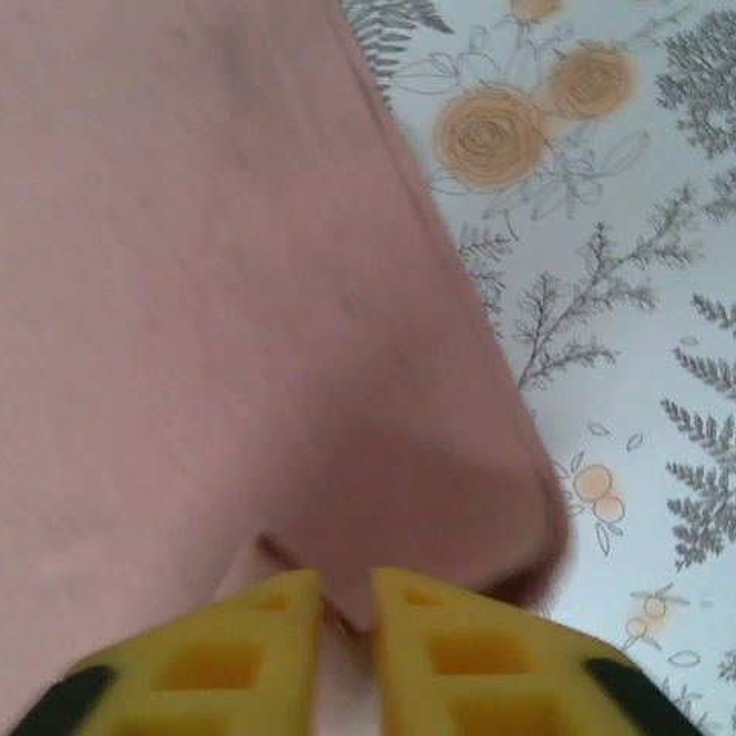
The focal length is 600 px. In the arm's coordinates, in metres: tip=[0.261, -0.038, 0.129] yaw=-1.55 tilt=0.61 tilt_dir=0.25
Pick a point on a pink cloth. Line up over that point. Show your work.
Pink cloth: at (161, 315)
Going straight down, the gripper lands at: (393, 525)
Error right in the image ≈ -0.080 m
Error up in the image ≈ 0.074 m
Image right, in the arm's axes = (cos(yaw), sin(yaw)) = (cos(-1.55), sin(-1.55)) = (0.021, -1.000)
Image up, in the arm's axes = (-sin(yaw), cos(yaw)) = (1.000, 0.021)
Move = error right * image right + error up * image up = -0.080 * (0.021, -1.000) + 0.074 * (1.000, 0.021) = (0.072, 0.082) m
Target = tip + move = (0.261, -0.038) + (0.072, 0.082) = (0.333, 0.044) m
Length of the move = sqrt(0.072^2 + 0.082^2) = 0.109 m
Lined up before moving (within 0.02 m)? 0.109 >= 0.02, so no
